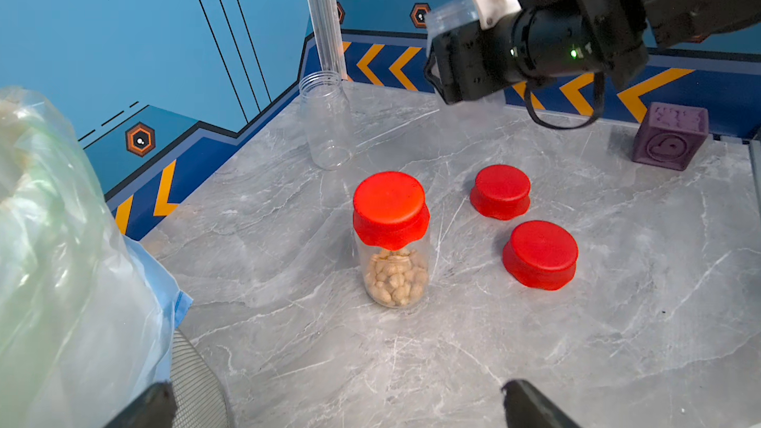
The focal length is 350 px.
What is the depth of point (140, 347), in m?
0.19
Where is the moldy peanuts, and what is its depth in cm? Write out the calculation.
Pixel: (395, 279)
Edge pixels: (364, 282), (428, 274)
Size in the image = sqrt((428 - 364)**2 + (282 - 274)**2) = 64 px
Real size ~ 6.6 cm
Depth = focal length * real size / size in the image = 350 * 6.6 / 64 = 36.1 cm
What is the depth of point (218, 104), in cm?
61.4
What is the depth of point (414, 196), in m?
0.31
